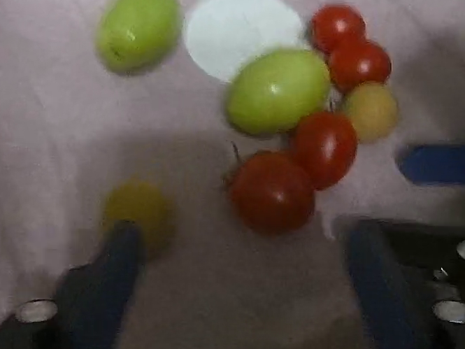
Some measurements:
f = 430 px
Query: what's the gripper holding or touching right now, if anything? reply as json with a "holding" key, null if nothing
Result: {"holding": null}
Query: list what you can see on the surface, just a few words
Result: tomato-like fruits, a pale disc, a blue object
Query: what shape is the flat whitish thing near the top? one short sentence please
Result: it looks round, like a disc.
Query: How far should the jaws open to grab the red tomato located at (273,193)?
Result: Probably around 2.8 cm.
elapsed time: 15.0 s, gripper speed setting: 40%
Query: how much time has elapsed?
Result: 15.0 s
